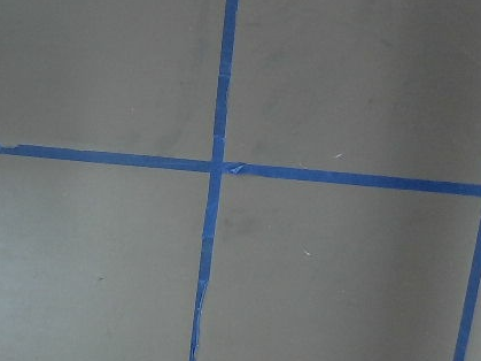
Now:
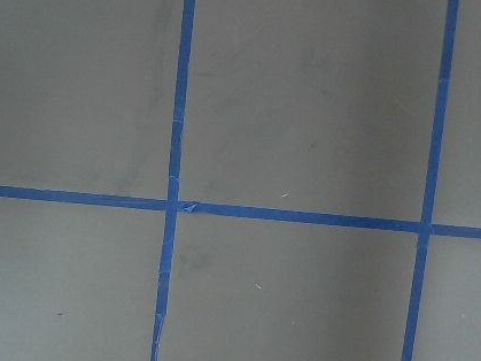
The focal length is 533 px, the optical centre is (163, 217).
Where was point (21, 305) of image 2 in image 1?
[61, 269]
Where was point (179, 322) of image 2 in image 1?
[223, 289]
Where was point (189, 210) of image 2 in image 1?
[235, 172]
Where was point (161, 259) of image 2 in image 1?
[204, 223]
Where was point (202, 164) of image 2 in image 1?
[249, 123]
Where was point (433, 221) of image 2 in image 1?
out of view
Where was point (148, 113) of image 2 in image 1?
[192, 68]
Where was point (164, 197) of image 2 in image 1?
[209, 158]
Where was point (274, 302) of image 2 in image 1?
[324, 270]
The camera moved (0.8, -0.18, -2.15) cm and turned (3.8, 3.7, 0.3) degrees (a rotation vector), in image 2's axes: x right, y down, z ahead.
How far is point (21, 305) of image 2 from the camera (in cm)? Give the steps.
Same point in image 1: (61, 269)
Lens distortion: small
With the camera's turn undone = (61, 269) rotated by (-3.8, -3.7, -0.3) degrees = (24, 307)
Parallax in x = 24 - 21 = 3 px, too small to triangulate
Depth by eye ~ 49.3 cm
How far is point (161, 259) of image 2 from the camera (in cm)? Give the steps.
Same point in image 1: (204, 223)
Lens distortion: small
With the camera's turn undone = (204, 223) rotated by (-3.8, -3.7, -0.3) degrees = (170, 258)
Parallax in x = 170 - 161 = 9 px, too small to triangulate
Depth by eye ~ 49.3 cm
